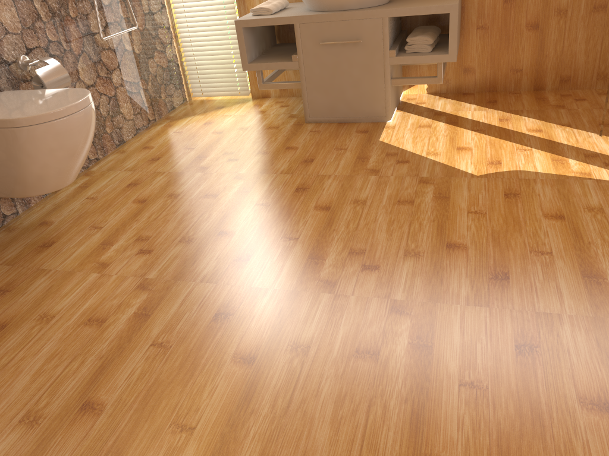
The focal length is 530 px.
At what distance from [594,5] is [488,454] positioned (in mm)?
2565

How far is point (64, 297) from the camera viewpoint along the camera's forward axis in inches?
68.4

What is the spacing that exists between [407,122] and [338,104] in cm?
38

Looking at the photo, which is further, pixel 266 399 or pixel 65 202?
pixel 65 202

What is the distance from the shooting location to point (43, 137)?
6.03 ft

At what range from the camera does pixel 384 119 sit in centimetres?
283

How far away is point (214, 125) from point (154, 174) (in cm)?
68

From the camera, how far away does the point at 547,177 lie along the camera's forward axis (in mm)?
2087

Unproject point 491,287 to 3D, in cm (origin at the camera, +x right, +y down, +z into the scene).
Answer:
(54, 17, 153)

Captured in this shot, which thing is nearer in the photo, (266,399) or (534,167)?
(266,399)

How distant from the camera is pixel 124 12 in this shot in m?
2.92

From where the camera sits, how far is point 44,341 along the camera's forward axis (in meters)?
1.55

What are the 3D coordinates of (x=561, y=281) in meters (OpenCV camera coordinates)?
(0.74, 0.15, 1.52)

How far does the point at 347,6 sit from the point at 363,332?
1.84m

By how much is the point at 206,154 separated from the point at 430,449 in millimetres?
1981

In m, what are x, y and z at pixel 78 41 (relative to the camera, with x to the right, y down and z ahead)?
(-1.11, -0.92, 2.59)

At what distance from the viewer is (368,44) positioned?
2.65 m

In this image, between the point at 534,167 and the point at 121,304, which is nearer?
the point at 121,304

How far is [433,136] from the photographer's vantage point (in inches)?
102

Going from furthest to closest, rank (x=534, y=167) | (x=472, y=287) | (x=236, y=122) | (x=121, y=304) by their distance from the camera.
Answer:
(x=236, y=122) > (x=534, y=167) > (x=121, y=304) > (x=472, y=287)

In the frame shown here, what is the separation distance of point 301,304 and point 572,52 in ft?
7.49

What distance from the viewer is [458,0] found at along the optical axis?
8.26 feet

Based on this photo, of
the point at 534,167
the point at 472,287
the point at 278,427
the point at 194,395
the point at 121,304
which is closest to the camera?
the point at 278,427
